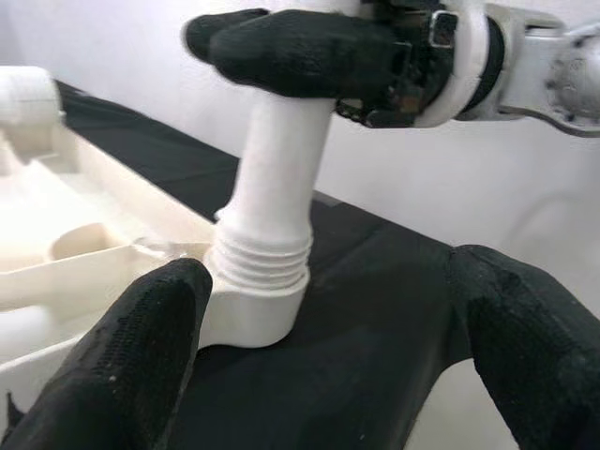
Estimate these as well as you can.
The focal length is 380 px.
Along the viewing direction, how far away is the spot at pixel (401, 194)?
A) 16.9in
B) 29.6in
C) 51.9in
A
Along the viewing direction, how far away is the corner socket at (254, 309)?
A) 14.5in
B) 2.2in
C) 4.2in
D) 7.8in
D
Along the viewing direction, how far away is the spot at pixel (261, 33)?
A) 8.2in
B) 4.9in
B
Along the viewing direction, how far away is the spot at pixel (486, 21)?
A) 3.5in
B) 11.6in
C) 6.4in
C
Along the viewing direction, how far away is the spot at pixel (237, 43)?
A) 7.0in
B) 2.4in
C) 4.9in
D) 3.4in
C
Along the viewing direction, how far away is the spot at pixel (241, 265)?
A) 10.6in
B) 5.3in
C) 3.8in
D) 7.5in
D
